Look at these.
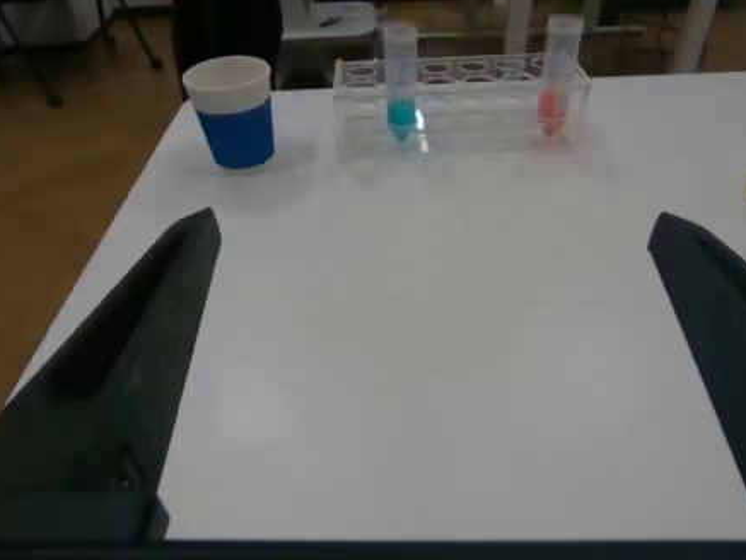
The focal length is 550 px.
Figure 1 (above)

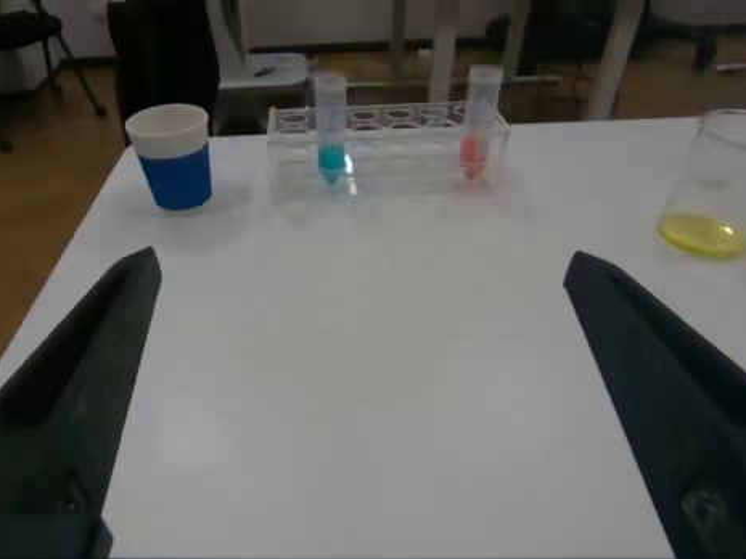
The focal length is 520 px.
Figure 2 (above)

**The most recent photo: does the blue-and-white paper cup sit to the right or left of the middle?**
left

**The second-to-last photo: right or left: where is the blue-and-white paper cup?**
left

